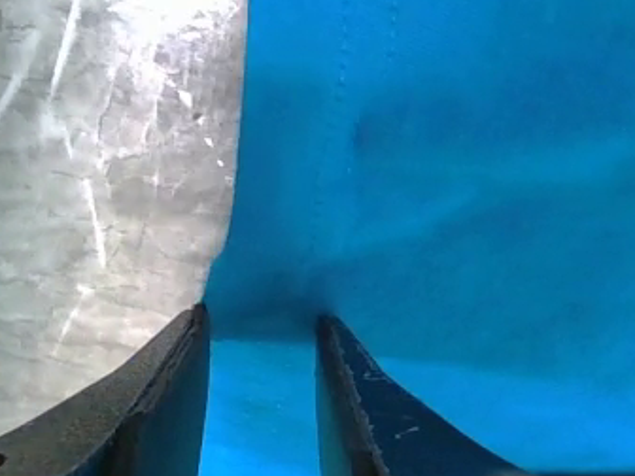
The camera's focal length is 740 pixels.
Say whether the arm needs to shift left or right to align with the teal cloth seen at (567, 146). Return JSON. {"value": "right"}
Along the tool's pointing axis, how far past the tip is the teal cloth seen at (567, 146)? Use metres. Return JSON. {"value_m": 0.009}
